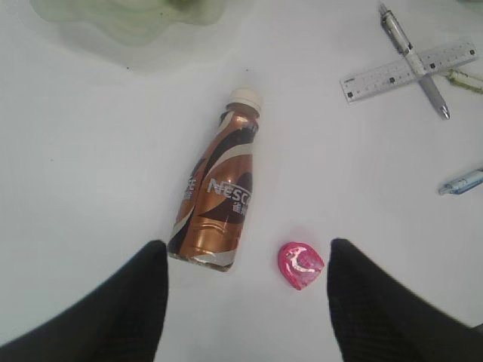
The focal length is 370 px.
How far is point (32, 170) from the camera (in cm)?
33.3
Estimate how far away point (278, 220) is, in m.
0.365
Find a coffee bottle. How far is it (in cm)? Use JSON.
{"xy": [219, 204], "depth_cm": 29.9}
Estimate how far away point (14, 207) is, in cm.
32.6
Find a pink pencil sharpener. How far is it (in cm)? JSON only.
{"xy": [300, 265], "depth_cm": 34.6}
